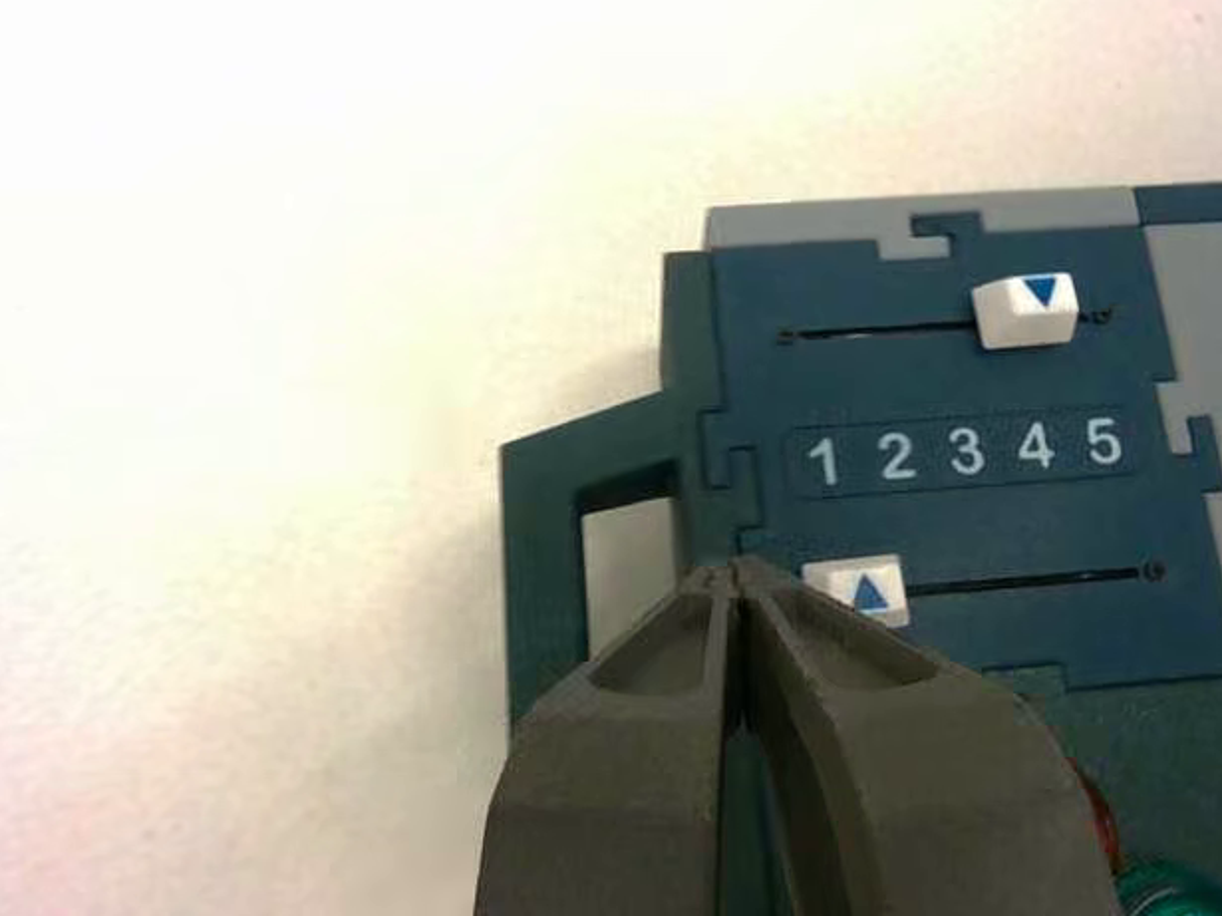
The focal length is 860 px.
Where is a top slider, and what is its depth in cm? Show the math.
Position in the image: (1026, 310)
Edges: (1022, 277), (1031, 346)
Size in pixels = √((1031 - 1022)² + (346 - 277)²) = 70 px
True size ≈ 1.5 cm
Depth = focal length · true size / size in pixels = 860 · 1.5 / 70 = 18.4 cm
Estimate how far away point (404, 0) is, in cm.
30.2
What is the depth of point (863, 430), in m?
0.180
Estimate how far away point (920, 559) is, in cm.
17.3
